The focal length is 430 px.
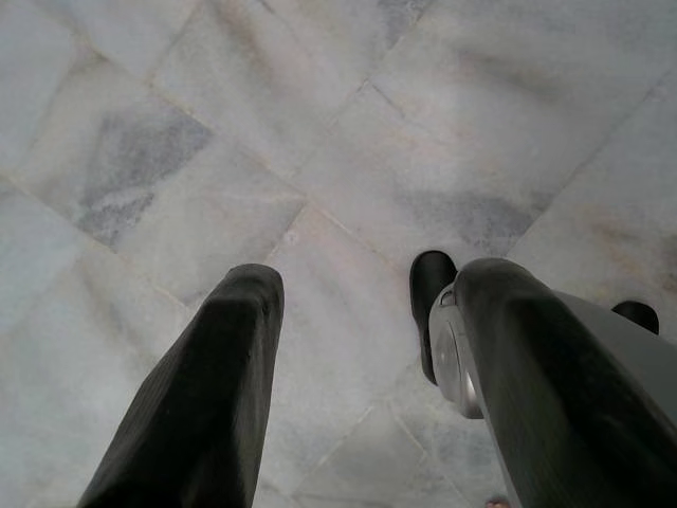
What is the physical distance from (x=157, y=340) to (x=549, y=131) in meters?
0.655

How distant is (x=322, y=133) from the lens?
0.628 metres

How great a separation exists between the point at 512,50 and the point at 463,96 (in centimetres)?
9.3

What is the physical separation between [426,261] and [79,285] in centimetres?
53.5

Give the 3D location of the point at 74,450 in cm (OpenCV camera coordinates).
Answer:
(-42.6, 31.4, 68.5)

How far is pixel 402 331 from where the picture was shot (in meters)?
0.628

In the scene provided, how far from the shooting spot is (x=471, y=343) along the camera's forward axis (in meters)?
0.095

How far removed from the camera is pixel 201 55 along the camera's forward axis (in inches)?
25.25

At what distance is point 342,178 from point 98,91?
39.8 cm

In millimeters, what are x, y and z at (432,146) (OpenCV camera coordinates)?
(127, -151, 617)

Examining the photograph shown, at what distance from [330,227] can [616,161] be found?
411 millimetres

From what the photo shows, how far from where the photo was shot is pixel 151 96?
0.651 metres

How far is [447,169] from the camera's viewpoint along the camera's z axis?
0.616 meters

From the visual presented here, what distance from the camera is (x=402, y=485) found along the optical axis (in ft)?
2.090

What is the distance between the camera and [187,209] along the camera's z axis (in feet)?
2.140

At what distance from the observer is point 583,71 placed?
60.2cm

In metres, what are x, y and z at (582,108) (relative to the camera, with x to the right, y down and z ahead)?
(0.335, -0.202, 0.603)

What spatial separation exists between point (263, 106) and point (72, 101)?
0.992 ft
